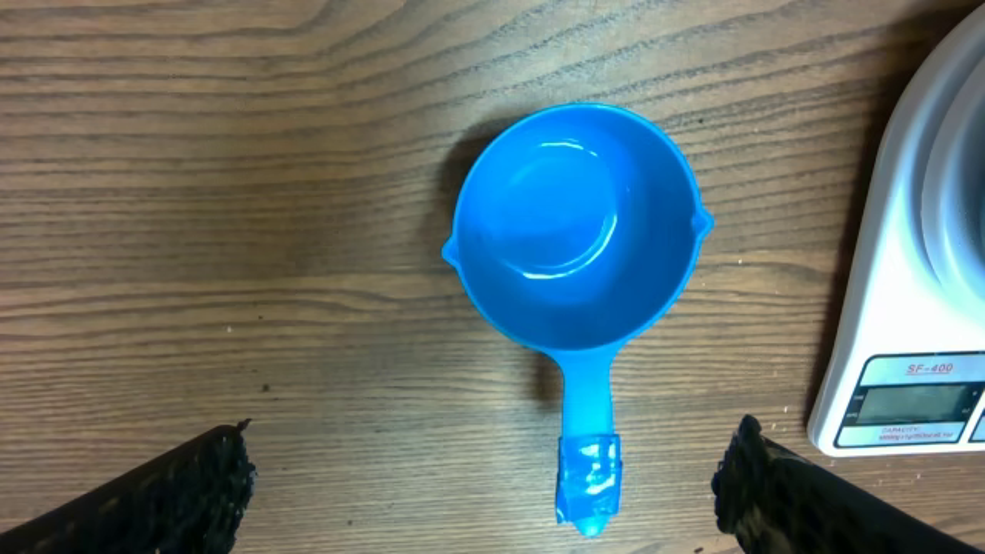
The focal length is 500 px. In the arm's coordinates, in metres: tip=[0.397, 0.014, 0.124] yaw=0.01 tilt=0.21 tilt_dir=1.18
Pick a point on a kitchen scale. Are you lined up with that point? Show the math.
Kitchen scale: pixel (898, 407)
Spot straight below the gripper: (472, 313)
Error right in the image ~ 0.208 m
Error up in the image ~ -0.062 m
Image right, in the arm's axes = (cos(yaw), sin(yaw)) = (cos(0.01), sin(0.01)) = (1.000, 0.010)
Image up, in the arm's axes = (-sin(yaw), cos(yaw)) = (-0.010, 1.000)
Move = error right * image right + error up * image up = 0.208 * (1.000, 0.010) + (-0.062) * (-0.010, 1.000) = (0.209, -0.060) m
New position = tip + move = (0.397, 0.014) + (0.209, -0.060) = (0.606, -0.046) m
Distance to move = sqrt(0.209**2 + (-0.060)**2) = 0.217 m
Lined up (within 0.02 m)? 0.217 >= 0.02, so no
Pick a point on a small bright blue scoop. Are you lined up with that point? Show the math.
Small bright blue scoop: pixel (582, 223)
Spot straight below the gripper: (472, 313)
Error right in the image ~ 0.048 m
Error up in the image ~ 0.026 m
Image right, in the arm's axes = (cos(yaw), sin(yaw)) = (cos(0.01), sin(0.01)) = (1.000, 0.010)
Image up, in the arm's axes = (-sin(yaw), cos(yaw)) = (-0.010, 1.000)
Move = error right * image right + error up * image up = 0.048 * (1.000, 0.010) + 0.026 * (-0.010, 1.000) = (0.048, 0.026) m
New position = tip + move = (0.397, 0.014) + (0.048, 0.026) = (0.445, 0.040) m
Distance to move = sqrt(0.048**2 + 0.026**2) = 0.055 m
Lined up (within 0.02 m)? 0.055 >= 0.02, so no
